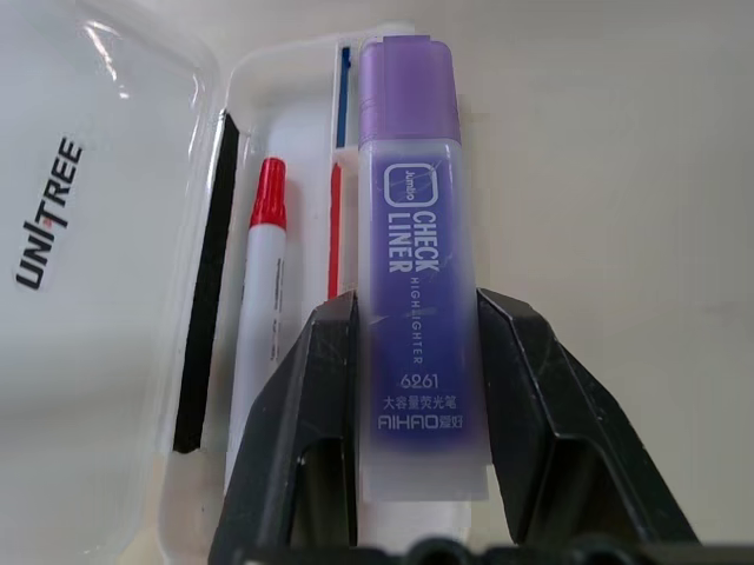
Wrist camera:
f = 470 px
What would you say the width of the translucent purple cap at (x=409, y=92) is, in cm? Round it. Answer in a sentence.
A grasp on the translucent purple cap at (x=409, y=92) requires a jaw opening of about 2 cm.

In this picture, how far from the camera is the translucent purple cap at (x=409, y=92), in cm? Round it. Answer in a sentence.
In camera coordinates, the translucent purple cap at (x=409, y=92) has a depth of 11 cm.

